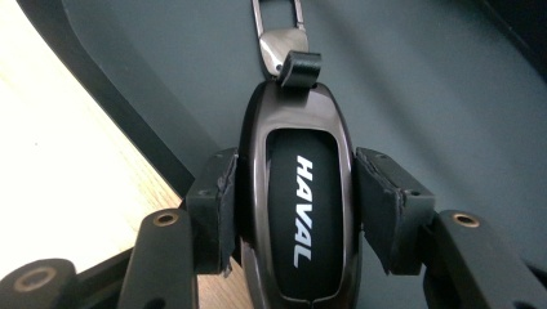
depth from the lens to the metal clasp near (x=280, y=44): 10.7 centimetres.
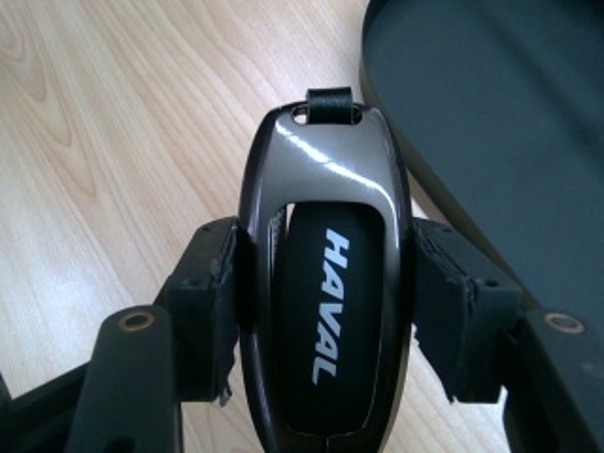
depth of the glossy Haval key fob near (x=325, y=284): 8.2 centimetres.
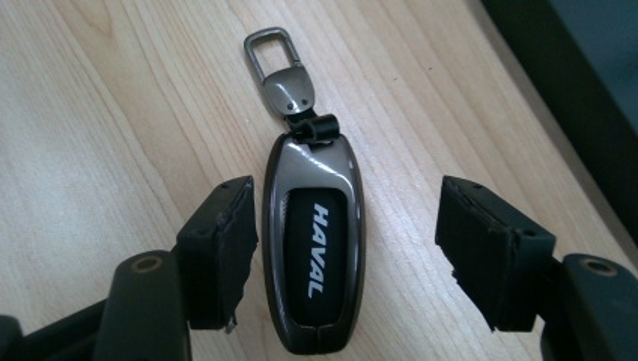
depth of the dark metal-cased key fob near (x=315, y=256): 12.8 centimetres.
